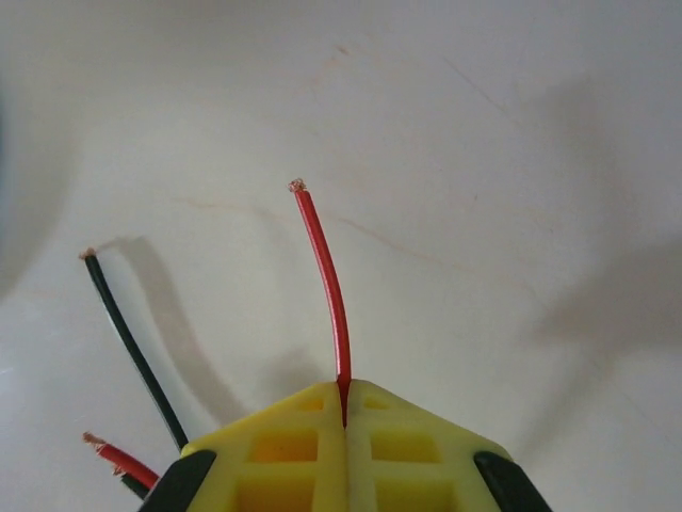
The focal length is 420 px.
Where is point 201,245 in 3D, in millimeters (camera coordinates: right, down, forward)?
(-38, -3, 116)

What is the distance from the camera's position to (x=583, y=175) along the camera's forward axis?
0.105 m

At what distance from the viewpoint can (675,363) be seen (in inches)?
4.08

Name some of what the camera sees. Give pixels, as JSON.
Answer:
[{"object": "thin red cable", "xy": [327, 277]}]

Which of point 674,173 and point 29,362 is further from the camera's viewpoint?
point 29,362

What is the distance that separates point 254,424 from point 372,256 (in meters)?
0.054

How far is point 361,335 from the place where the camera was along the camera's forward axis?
11.2 cm

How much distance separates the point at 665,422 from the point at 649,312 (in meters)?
0.028

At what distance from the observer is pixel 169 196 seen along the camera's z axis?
117mm

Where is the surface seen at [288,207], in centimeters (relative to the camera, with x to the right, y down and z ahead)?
(-1.4, -1.3, 11.3)

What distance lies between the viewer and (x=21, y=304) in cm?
12.3

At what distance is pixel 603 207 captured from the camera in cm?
10.5

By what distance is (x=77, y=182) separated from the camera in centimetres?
12.0

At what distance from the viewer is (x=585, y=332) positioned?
0.347 ft

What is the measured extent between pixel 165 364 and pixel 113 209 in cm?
4.7

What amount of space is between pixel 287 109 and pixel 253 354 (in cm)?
6.8
